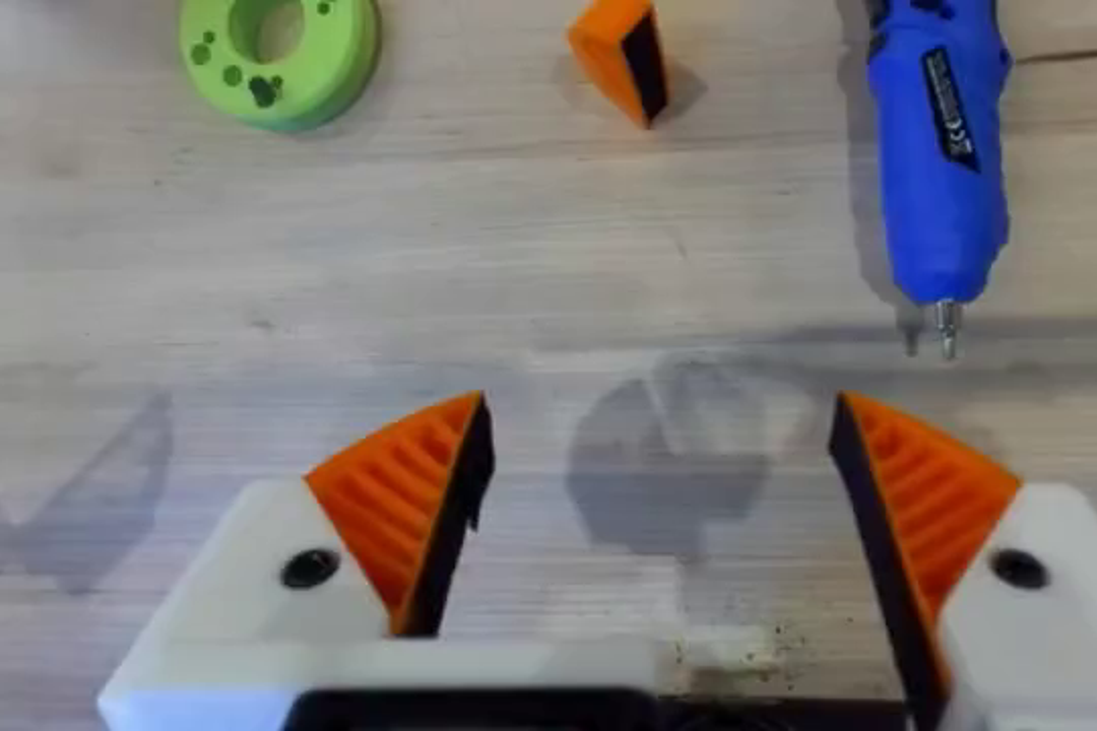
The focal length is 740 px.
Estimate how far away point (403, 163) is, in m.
0.35
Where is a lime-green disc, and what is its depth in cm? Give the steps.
Pixel: (287, 92)
Edges: (187, 64), (372, 64)
Apparent size = 372 - 187 = 185 px
Actual size: about 8.5 cm
Distance = focal length * actual size / apparent size = 740 * 8.5 / 185 = 34.0 cm
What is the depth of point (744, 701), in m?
0.33
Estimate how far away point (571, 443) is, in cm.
34.3
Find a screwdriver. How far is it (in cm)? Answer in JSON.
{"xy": [937, 49], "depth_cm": 28.9}
